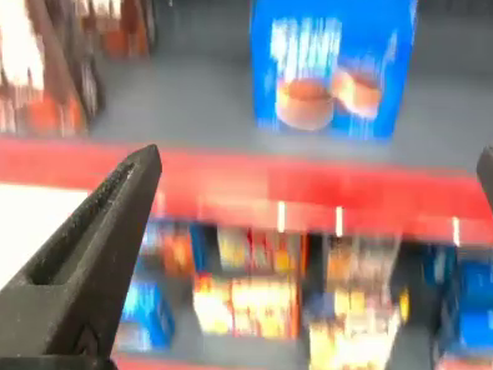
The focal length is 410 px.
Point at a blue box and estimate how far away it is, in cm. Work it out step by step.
Location: (332, 45)
Endpoints: (252, 48), (409, 63)
Size in the image = sqrt((409 - 252)^2 + (63 - 48)^2) = 158 px
Real size ≈ 10.7 cm
Depth = focal length * real size / size in the image = 410 * 10.7 / 158 = 27.8 cm
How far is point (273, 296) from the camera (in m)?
0.56
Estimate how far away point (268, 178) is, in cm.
29.1
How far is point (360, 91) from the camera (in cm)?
29.2
